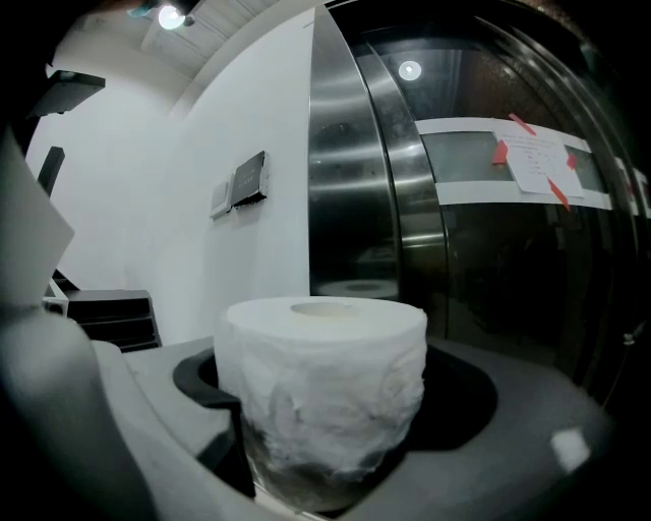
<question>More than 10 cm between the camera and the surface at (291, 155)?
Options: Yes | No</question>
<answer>Yes</answer>
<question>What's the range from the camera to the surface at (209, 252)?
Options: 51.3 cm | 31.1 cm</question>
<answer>31.1 cm</answer>
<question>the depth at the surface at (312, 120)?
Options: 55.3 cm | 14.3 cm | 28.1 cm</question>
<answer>14.3 cm</answer>
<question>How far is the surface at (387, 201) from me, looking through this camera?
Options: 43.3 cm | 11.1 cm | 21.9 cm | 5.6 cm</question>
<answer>11.1 cm</answer>
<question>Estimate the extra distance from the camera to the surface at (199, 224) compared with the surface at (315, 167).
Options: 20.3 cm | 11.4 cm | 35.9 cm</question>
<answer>20.3 cm</answer>
